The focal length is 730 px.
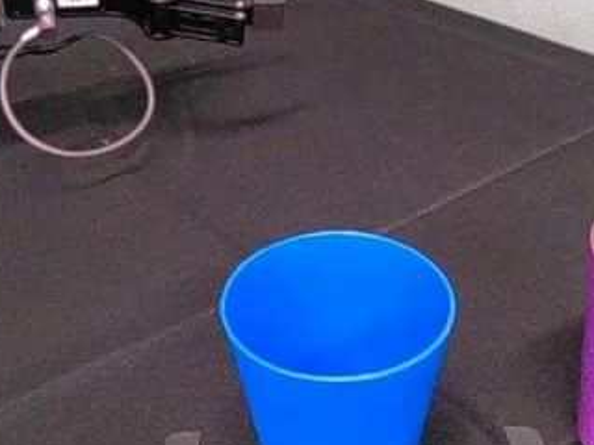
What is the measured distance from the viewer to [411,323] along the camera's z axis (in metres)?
0.224

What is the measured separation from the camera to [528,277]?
0.335 m

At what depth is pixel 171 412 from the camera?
0.275 metres

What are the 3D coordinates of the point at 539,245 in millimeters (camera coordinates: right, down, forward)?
(119, 11, 356)

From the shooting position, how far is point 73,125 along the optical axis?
0.481 metres

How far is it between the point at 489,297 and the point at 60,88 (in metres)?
0.358

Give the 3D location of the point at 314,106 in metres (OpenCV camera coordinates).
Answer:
(0.012, -0.078, 0.496)

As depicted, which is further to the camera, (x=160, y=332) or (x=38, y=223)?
(x=38, y=223)

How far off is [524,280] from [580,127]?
0.560 feet

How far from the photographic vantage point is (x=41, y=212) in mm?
396

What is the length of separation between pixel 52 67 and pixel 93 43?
0.055 meters

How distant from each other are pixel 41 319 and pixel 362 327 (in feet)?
0.516

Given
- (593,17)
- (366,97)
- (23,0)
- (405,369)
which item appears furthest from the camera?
(593,17)

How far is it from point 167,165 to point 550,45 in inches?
12.97

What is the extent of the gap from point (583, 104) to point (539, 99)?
2.9cm

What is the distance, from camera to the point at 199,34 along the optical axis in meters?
0.398

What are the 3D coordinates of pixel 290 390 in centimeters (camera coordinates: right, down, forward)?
(-0.2, 4.1, 17.9)

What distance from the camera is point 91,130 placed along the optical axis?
47.5cm

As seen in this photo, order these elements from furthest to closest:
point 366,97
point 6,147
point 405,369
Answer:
point 366,97 → point 6,147 → point 405,369

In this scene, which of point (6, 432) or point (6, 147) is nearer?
point (6, 432)

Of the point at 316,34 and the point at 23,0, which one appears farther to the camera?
the point at 316,34

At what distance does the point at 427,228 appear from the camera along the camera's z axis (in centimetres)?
37.0

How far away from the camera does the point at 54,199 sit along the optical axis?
406mm
